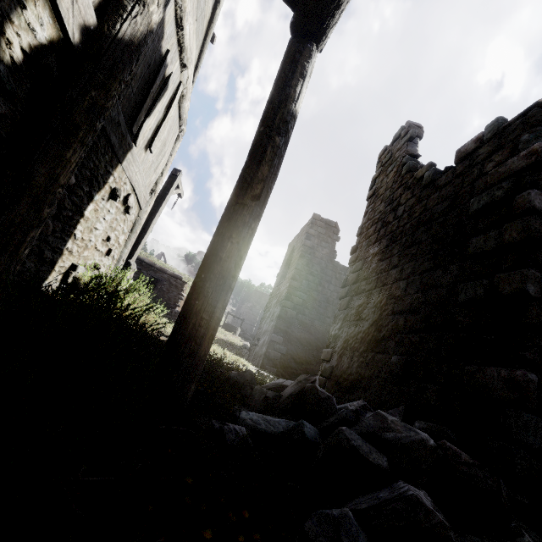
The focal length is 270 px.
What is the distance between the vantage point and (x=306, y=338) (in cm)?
1580

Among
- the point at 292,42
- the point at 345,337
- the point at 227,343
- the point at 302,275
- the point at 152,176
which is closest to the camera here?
the point at 292,42

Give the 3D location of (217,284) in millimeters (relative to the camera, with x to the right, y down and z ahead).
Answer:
(-546, 133, 2754)

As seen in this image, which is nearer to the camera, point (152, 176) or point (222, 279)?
point (222, 279)

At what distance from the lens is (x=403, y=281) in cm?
599

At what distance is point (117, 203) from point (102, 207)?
683 millimetres

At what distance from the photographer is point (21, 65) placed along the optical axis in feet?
6.97

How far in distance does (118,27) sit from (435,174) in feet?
21.7

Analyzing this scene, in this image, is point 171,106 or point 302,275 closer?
point 171,106

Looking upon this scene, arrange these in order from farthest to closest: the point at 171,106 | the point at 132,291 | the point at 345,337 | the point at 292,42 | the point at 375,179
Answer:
the point at 375,179 > the point at 345,337 > the point at 171,106 > the point at 132,291 > the point at 292,42

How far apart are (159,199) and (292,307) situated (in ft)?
32.2

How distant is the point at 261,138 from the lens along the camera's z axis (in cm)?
312

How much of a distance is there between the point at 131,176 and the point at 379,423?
19.1 ft

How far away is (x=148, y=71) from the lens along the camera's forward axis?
4.32 meters

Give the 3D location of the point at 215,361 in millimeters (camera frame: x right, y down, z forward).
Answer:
(-1131, 1838, 5523)

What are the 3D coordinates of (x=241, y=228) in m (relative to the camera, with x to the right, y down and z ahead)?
(-0.31, -0.46, 2.89)

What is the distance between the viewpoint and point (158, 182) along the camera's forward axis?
24.5ft

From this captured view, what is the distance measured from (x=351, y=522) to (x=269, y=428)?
1478 millimetres

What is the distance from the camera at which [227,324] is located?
29.2 meters

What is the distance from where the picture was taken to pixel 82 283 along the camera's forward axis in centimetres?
481

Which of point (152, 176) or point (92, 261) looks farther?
point (152, 176)

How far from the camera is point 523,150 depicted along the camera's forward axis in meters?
4.25

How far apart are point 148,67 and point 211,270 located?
12.3 ft
